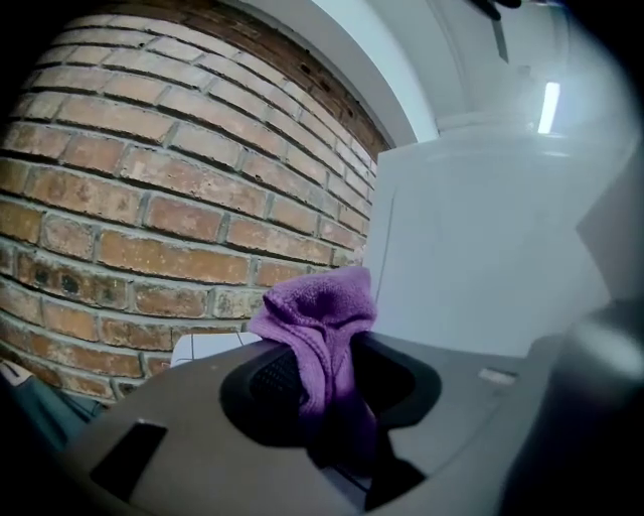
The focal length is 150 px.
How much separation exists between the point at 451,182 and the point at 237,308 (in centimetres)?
31.1

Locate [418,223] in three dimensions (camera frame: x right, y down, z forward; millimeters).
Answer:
(70, -26, 102)

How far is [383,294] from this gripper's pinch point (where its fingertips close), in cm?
4.5

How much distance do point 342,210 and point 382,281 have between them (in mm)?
315

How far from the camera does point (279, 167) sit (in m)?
0.257

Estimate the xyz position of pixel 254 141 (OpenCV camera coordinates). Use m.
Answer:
(-0.124, -0.203, 0.215)

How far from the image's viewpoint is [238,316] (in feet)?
0.757

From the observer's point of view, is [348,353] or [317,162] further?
[317,162]

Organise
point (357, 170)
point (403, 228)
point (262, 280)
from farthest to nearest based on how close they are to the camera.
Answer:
point (357, 170), point (262, 280), point (403, 228)

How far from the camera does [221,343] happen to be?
175mm

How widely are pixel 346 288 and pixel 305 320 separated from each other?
3.0 cm

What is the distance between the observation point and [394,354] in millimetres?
62

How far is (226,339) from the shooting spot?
7.36 inches

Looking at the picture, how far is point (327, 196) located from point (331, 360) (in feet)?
1.119

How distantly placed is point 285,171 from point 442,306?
31.1cm

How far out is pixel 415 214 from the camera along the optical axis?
0.105 meters

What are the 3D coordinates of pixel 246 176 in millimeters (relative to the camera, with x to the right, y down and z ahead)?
(-130, -133, 218)

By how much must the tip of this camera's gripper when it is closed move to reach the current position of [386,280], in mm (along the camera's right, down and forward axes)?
(40, -35, 3)

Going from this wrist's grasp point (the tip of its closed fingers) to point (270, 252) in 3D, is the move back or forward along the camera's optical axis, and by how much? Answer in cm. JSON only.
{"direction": "forward", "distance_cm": 15.4}

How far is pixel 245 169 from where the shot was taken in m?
0.215

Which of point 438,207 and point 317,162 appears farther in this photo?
point 317,162

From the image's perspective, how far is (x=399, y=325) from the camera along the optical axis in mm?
99

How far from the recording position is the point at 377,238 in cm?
12.5

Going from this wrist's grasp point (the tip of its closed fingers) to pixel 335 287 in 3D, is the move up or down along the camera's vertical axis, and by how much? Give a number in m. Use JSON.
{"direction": "up", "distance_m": 0.036}

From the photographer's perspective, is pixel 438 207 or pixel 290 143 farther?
pixel 290 143

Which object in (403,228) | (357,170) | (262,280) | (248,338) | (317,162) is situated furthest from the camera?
(357,170)

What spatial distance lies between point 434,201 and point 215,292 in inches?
11.35
